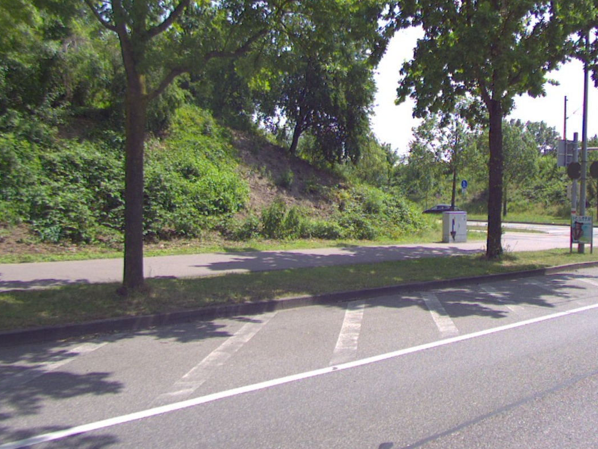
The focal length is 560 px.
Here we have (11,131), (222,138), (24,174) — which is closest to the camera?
(24,174)

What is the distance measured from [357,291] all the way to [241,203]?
9.90 metres

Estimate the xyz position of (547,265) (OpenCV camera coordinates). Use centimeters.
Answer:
(625, 100, 1394)

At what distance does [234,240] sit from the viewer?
16799 mm

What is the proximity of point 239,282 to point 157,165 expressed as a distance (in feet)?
29.4

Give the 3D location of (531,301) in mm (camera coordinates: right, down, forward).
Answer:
(3852, 1222, 9167)

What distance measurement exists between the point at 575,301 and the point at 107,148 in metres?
14.3

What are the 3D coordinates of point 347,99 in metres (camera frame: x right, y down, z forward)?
(2.24, -5.59, 25.88)

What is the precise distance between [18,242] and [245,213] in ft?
23.7

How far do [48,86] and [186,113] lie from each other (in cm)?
624

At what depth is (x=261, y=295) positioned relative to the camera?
8.89 m

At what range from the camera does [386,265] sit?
43.3 feet

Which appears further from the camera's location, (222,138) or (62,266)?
(222,138)

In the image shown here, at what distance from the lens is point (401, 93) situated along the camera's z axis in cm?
1600

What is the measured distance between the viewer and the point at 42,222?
13994mm

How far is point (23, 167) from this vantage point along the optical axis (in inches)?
615

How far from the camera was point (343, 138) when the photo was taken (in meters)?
25.9

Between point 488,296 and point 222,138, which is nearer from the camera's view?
point 488,296

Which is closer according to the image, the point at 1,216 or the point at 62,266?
the point at 62,266

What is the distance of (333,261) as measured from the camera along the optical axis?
44.6 feet

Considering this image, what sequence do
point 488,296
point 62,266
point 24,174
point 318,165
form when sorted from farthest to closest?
point 318,165 → point 24,174 → point 62,266 → point 488,296

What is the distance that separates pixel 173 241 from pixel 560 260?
1045 cm

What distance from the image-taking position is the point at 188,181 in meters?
18.8
